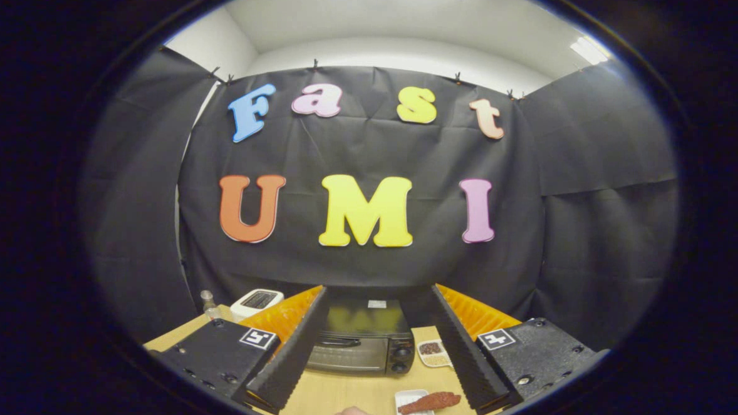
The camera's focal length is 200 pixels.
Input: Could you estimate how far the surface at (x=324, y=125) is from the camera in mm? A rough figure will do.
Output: 759 mm
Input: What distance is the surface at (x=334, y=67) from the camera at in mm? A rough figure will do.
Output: 789 mm
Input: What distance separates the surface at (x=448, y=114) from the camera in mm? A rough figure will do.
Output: 799 mm
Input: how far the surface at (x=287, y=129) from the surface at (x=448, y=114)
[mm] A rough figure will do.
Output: 729 mm
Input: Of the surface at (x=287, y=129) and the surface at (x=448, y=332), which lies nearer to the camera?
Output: the surface at (x=448, y=332)
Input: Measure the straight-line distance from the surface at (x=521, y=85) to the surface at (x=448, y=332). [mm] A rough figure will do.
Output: 1585 mm
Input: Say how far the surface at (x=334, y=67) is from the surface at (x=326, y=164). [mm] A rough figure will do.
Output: 656 mm
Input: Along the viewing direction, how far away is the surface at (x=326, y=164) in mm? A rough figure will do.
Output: 748 mm
